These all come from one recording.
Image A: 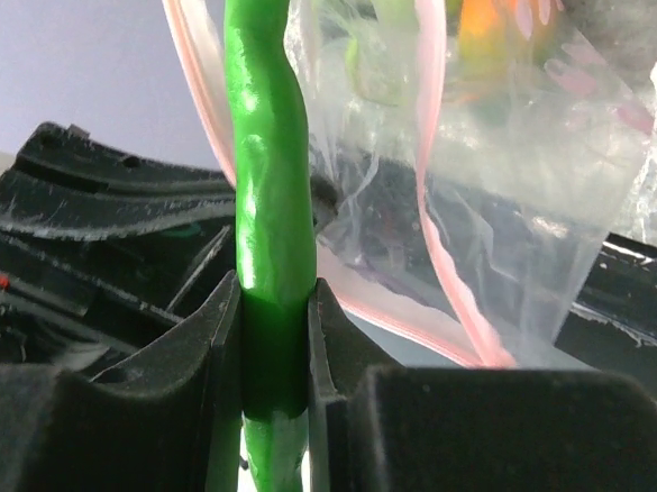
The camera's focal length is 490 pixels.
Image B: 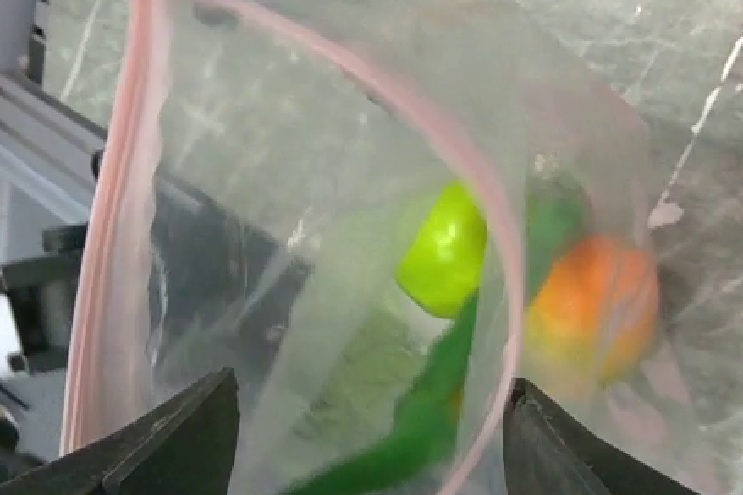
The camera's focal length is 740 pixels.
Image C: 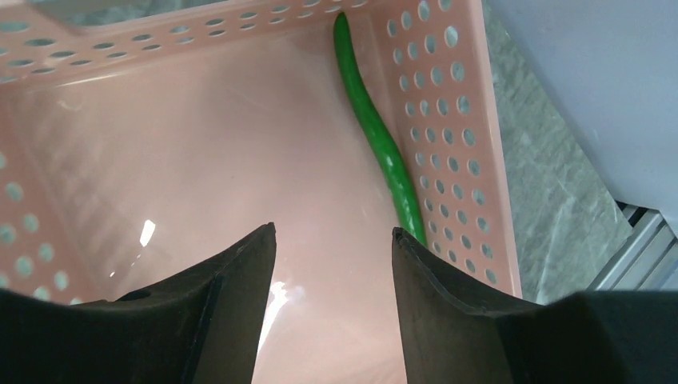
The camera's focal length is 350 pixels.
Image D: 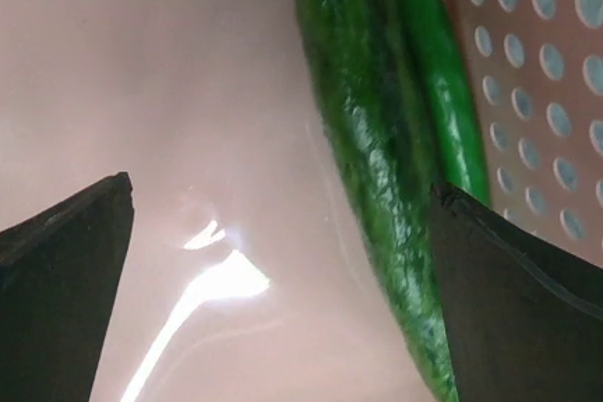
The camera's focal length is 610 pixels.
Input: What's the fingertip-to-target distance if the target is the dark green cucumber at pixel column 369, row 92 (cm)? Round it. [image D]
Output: 3
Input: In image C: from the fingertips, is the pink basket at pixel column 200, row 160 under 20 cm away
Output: Yes.
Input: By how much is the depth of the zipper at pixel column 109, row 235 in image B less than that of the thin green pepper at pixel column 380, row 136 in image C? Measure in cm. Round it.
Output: 7
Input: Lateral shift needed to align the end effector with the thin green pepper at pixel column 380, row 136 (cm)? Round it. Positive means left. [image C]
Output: -3
